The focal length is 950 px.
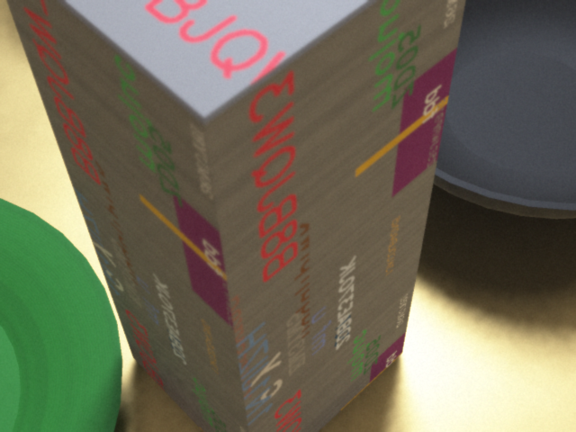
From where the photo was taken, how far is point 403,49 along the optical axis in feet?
0.710

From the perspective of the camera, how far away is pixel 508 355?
37.7cm

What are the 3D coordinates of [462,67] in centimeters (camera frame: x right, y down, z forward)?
(8.4, -7.1, 45.8)

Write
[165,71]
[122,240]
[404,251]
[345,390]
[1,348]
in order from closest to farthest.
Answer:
[165,71] → [122,240] → [404,251] → [345,390] → [1,348]

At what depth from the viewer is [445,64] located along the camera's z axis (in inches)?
9.35

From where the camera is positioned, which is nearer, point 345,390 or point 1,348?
point 345,390

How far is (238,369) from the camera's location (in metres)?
0.265

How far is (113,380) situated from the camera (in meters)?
0.357

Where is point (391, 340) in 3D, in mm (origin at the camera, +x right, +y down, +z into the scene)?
(38, 46, 355)

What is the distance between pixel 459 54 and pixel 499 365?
0.162 m

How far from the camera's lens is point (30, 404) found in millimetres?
364

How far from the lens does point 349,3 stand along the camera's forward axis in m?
0.193

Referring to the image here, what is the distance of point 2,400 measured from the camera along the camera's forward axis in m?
0.367

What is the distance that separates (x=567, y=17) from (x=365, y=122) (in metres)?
0.277

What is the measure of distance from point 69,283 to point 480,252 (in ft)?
0.560

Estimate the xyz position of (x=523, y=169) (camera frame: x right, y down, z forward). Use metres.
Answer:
(0.104, -0.021, 0.424)

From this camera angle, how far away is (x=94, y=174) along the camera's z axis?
25.6 centimetres

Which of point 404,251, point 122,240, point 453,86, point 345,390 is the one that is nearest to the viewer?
point 122,240

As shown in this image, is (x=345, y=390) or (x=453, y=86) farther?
(x=453, y=86)

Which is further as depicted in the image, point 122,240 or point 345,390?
point 345,390

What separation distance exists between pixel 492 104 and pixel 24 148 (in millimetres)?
218

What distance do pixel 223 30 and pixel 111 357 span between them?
0.203 m

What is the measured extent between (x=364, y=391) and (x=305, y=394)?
0.181ft
